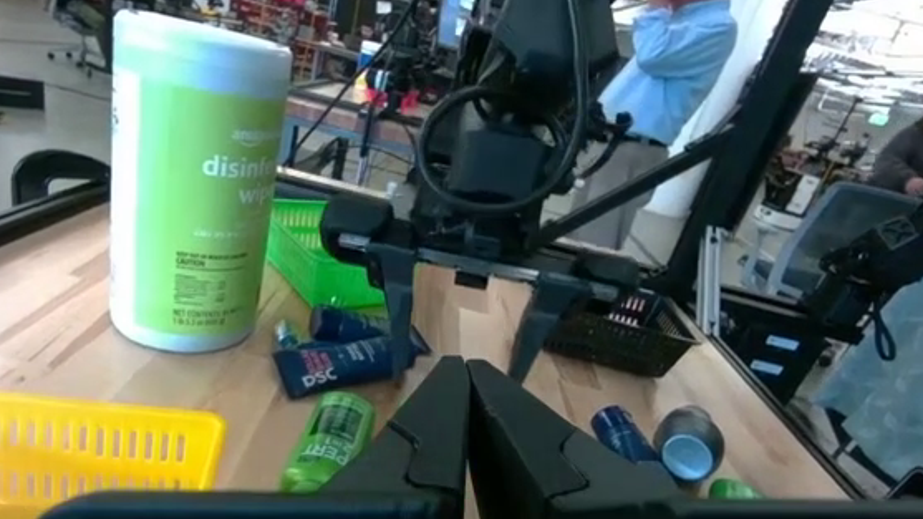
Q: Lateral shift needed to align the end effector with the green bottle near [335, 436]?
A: left: 5.7 cm
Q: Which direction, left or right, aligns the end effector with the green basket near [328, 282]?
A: left
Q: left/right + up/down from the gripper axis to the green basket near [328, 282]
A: left: 8.9 cm, then down: 9.8 cm
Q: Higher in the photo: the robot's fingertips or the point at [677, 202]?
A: the point at [677, 202]
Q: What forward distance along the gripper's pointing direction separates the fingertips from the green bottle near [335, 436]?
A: about 17.2 cm
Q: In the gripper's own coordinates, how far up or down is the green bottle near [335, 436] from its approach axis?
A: down: 12.8 cm
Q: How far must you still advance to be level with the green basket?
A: about 36.9 cm
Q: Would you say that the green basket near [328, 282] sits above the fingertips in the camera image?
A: yes
